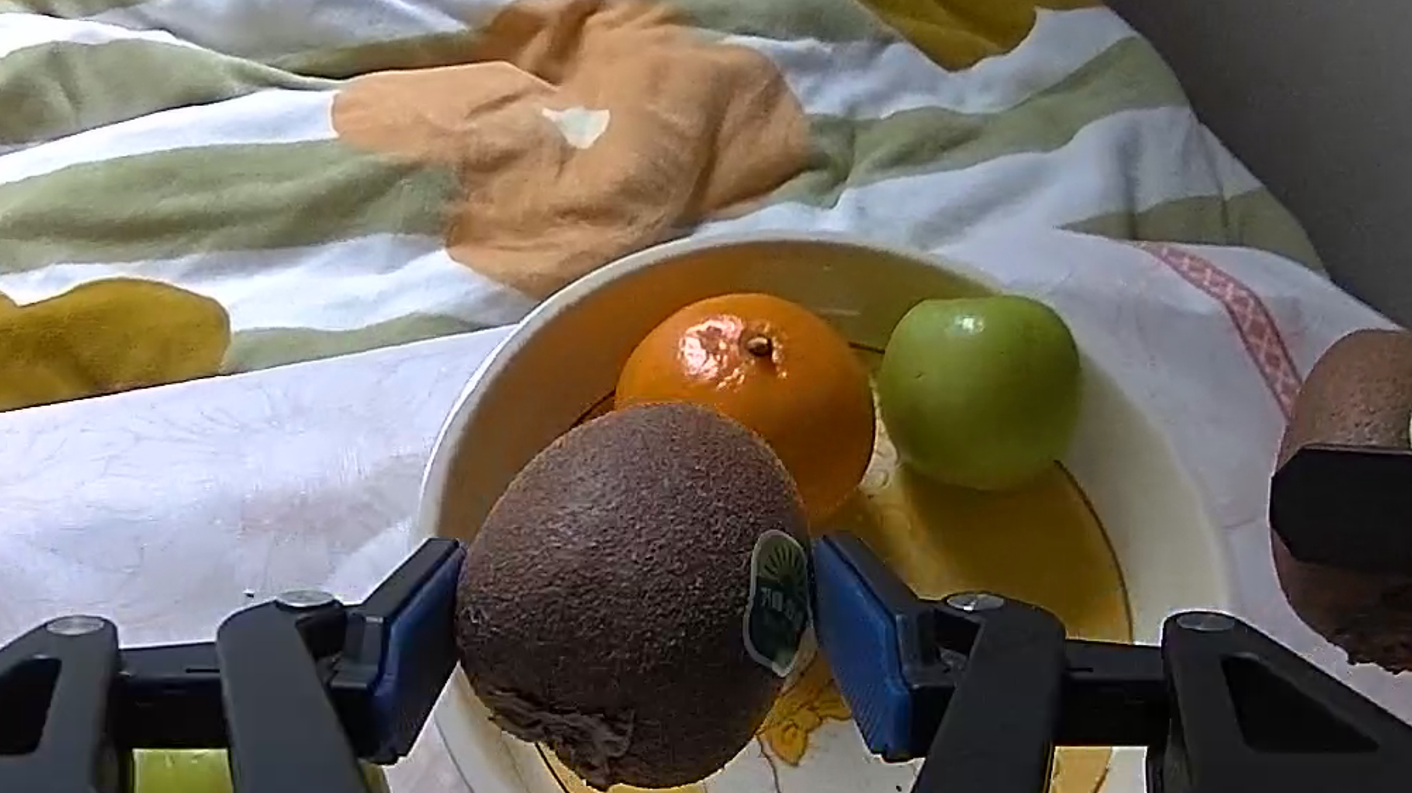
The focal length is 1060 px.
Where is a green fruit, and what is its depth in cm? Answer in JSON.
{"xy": [977, 376], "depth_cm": 25.0}
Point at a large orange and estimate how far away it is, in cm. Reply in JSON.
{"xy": [748, 357], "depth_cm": 23.7}
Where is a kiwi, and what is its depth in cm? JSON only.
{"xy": [632, 592], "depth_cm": 12.7}
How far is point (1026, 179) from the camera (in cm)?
61.9
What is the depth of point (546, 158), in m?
0.60
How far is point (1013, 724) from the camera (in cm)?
8.0
